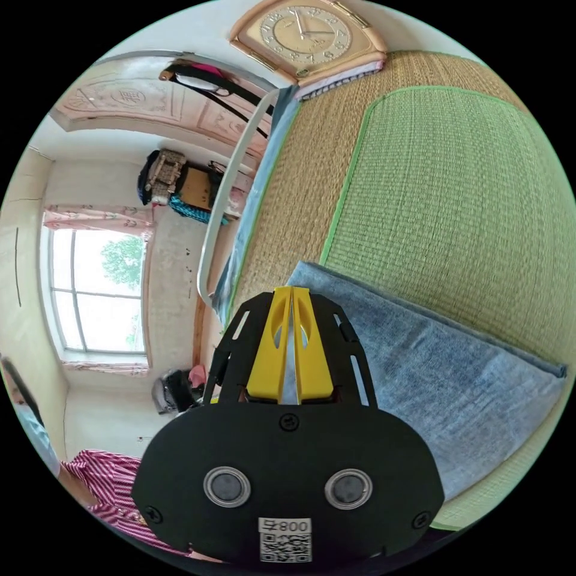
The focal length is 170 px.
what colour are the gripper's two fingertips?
they're yellow.
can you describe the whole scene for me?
it's a fisheye view of a bright room, with a black and yellow gripper reaching over a bed covered in woven mats and a folded blue denim-like cloth. a clock sits at the far side, and there's a window with pink patterned curtains on the left. someone in a striped top is partly visible at the lower left.
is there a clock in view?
yes, there's a clock at the top of the photo.
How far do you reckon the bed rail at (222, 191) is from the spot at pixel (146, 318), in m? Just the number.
3.47
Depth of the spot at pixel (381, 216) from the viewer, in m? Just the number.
0.24
